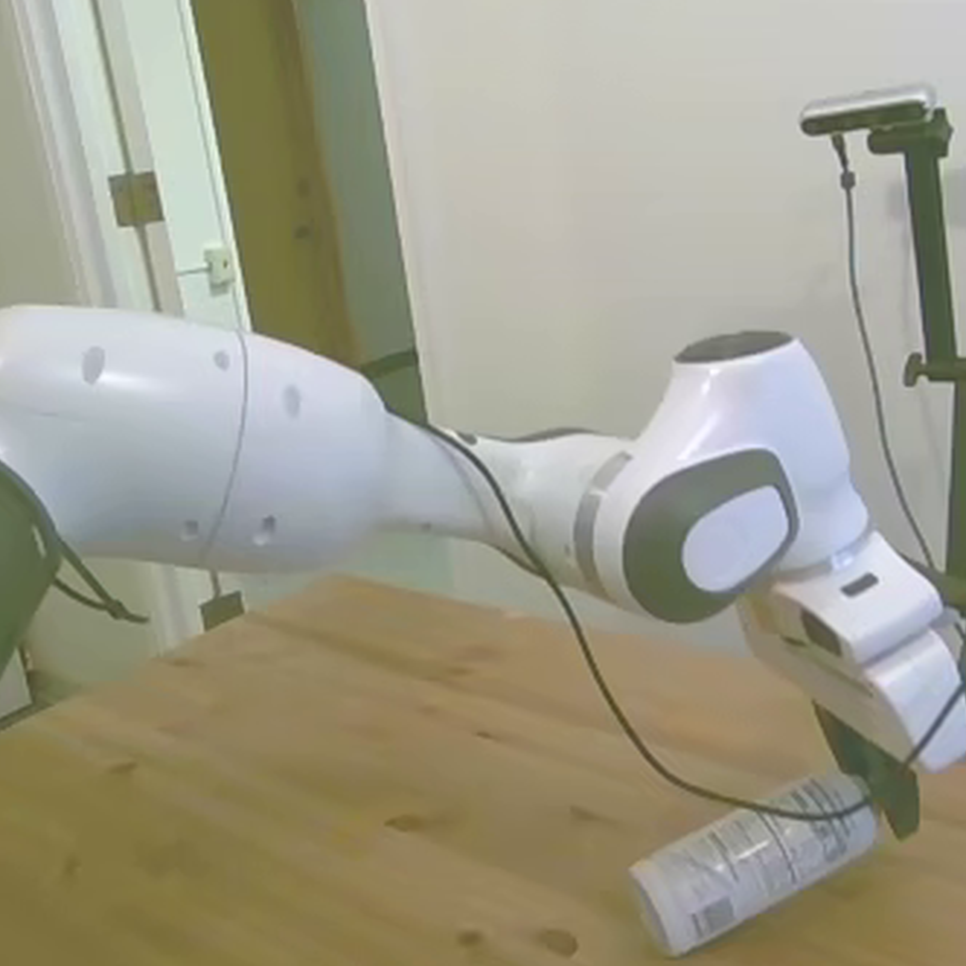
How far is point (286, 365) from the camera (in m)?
0.487
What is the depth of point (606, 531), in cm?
60.3
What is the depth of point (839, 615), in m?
0.631
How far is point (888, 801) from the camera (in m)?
0.720
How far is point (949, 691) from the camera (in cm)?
62.4
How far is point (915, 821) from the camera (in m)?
0.734
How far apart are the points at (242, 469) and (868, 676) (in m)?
0.362
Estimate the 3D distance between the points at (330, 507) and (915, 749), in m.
0.354
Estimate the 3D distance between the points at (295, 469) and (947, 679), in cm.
37.6
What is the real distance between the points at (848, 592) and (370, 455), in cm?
29.6
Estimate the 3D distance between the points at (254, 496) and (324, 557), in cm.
5.4
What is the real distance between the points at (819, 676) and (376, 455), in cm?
35.3
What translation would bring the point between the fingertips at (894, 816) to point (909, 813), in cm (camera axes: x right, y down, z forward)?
0.1, -1.0, -2.5
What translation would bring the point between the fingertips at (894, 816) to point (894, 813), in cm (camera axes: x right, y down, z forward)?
-1.0, -1.2, -3.0
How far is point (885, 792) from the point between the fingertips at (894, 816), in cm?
4.8
